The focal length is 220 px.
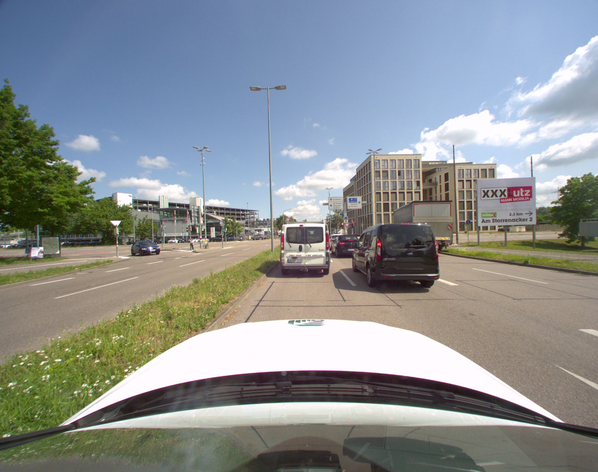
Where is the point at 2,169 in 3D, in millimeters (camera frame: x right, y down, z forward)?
(-24059, -5173, 17879)

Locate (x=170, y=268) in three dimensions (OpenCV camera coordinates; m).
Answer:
(-6.89, 1.73, 11.65)

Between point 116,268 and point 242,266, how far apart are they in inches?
336

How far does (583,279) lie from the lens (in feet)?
22.7

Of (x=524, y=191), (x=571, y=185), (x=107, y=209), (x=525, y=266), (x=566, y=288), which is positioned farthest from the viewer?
(x=107, y=209)

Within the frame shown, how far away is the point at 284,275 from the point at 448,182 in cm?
8979

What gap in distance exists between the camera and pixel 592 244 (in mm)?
27103

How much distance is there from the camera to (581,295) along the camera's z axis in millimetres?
5360

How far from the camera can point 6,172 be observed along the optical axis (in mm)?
17825

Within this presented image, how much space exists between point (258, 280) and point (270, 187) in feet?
34.7

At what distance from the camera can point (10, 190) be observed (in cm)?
1840

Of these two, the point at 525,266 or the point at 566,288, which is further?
the point at 525,266

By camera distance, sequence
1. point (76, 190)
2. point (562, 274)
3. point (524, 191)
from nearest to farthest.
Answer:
point (562, 274), point (524, 191), point (76, 190)

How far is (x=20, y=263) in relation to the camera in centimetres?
1618

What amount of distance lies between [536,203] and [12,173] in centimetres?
4423

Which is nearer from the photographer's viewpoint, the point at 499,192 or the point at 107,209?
the point at 499,192

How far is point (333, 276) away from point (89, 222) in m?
67.8

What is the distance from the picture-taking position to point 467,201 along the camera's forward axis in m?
74.7

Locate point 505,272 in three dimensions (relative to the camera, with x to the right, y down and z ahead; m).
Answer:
(7.69, 1.41, 8.52)

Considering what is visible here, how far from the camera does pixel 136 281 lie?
824 cm

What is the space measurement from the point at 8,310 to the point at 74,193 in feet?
87.8

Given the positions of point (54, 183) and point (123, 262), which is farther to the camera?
point (54, 183)

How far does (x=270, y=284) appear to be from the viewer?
23.3 feet
